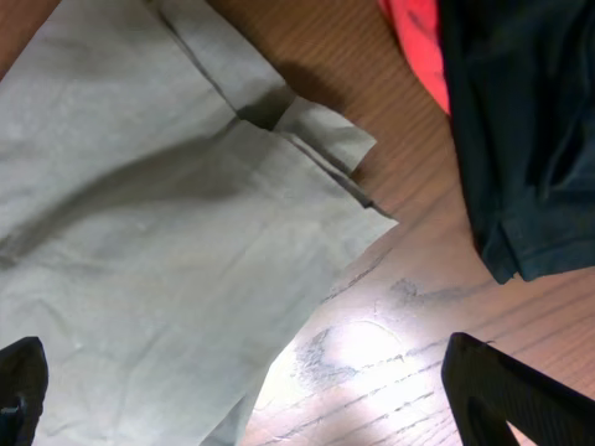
Tell me how much farther the gripper must advance to line up with the navy garment @ (544,55). (Unit: centimeters) A rough figure will do. Say it as you would aloud. -> thirteen centimetres
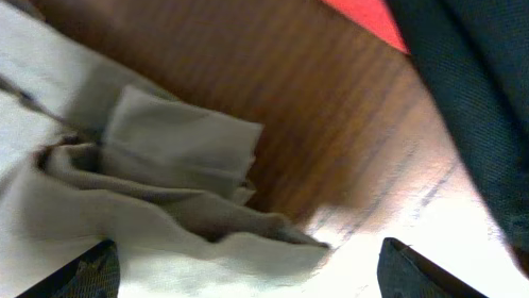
Tell me how much farther the gripper must advance to line up with the navy garment @ (489,6). (Unit: centimeters) A rough figure will do. Say it as you would aloud. -> two centimetres
